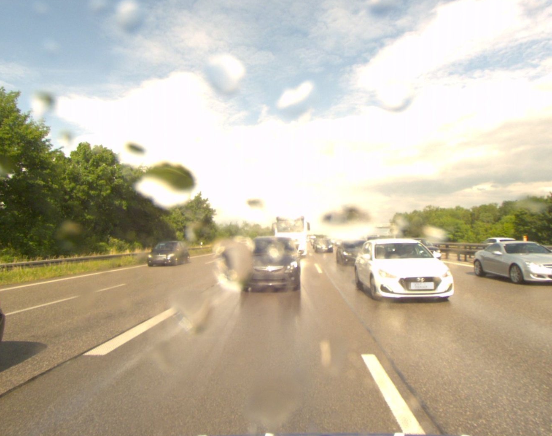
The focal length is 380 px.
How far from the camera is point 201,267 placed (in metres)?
22.8

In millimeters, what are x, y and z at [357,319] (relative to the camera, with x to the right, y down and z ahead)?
(1617, 2061, 7634)

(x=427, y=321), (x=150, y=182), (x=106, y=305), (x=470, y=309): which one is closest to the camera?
(x=427, y=321)

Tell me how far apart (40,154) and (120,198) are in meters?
12.2

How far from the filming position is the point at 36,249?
2185 cm

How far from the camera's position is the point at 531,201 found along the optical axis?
59504mm

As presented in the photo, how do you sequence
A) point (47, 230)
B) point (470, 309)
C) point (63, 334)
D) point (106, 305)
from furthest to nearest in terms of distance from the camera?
point (47, 230)
point (106, 305)
point (470, 309)
point (63, 334)

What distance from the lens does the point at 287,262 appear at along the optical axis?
11581 mm

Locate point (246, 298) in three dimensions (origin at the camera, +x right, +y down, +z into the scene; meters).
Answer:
(-0.87, 2.29, 10.66)

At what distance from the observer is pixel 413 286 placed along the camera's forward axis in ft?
28.8

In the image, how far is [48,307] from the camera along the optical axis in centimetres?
974

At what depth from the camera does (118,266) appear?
23.8 meters

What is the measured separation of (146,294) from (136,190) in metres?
21.5

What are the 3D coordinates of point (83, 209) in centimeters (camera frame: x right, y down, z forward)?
(-1651, -64, 3255)

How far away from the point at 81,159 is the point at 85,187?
12.7 ft

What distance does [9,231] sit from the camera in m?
21.6

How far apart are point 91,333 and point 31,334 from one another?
44.5 inches

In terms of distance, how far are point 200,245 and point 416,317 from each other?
138 ft

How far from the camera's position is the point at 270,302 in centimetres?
1011

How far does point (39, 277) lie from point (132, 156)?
64.0 feet

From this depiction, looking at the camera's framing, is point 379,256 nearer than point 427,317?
No

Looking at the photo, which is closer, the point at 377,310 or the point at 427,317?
the point at 427,317

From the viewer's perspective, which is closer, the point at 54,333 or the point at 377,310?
the point at 54,333
